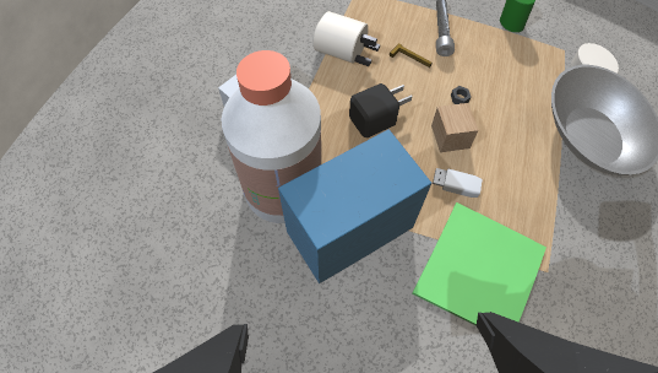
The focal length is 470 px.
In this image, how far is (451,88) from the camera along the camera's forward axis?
0.43 metres

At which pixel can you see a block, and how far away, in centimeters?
[353,204], 29.0 centimeters

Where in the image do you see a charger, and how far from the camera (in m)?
(343, 38), 0.413 m

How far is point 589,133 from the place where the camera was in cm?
40.2

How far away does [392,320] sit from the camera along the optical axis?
33.0 centimetres

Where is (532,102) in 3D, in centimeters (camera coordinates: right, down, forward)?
(19.5, -7.9, 42.2)

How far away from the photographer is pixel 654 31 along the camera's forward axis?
1.582 feet

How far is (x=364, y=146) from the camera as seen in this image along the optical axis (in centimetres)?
30.9

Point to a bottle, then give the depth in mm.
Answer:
(271, 130), 269 mm

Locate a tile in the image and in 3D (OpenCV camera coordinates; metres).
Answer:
(479,268), at (0.114, 0.062, 0.343)

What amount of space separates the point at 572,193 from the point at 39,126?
1.657 ft

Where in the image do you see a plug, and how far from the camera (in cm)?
(457,182), 37.0 cm

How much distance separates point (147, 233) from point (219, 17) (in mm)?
246

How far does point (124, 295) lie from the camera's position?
336 mm

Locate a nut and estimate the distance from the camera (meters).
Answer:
(462,92), 0.421 meters

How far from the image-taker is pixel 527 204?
0.37 m

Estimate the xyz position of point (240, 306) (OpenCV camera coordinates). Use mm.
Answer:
(-64, 87, 335)

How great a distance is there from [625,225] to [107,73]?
0.52 m

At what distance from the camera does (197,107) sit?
417 millimetres
